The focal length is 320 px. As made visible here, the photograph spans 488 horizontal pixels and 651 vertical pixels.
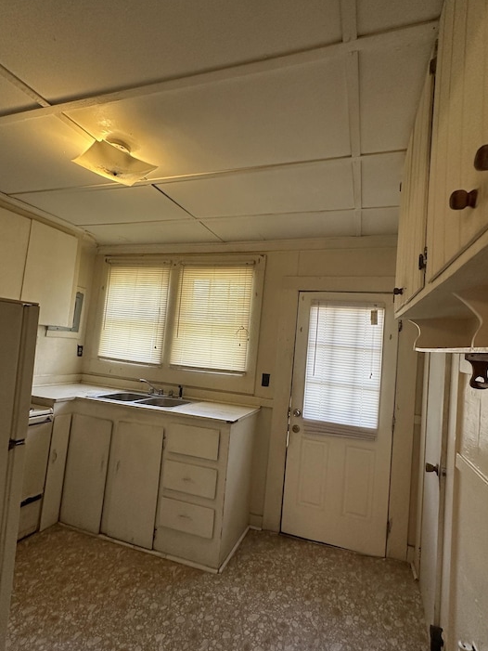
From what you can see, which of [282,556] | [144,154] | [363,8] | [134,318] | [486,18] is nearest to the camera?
[486,18]

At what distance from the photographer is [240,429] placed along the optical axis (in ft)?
7.89

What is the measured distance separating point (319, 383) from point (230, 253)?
1450mm

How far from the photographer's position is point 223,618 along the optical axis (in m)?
1.77

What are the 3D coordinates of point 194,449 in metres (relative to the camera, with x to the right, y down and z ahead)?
(-0.35, 0.88, 2.28)

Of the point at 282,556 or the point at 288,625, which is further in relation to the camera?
the point at 282,556

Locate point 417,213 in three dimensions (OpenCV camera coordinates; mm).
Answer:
(570, -367, 1004)

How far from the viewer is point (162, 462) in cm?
238

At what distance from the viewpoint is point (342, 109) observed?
123 cm

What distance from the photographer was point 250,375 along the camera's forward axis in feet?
9.36

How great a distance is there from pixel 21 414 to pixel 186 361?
1925 millimetres

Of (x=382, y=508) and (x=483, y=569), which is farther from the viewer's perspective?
(x=382, y=508)

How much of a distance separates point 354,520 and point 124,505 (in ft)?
5.78

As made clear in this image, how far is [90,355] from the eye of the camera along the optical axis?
350 cm

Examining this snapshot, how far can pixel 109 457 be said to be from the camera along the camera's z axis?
2.56 m

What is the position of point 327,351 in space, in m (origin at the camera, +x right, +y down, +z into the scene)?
(0.69, 0.21, 2.59)

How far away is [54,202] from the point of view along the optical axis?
2498 millimetres

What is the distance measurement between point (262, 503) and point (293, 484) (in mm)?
336

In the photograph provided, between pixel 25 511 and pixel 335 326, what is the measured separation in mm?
2718

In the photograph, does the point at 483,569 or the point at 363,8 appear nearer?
the point at 363,8

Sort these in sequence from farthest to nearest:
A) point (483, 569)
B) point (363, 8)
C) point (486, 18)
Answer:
point (483, 569), point (363, 8), point (486, 18)

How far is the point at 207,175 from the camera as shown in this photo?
185 centimetres

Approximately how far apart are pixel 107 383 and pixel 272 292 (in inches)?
77.3
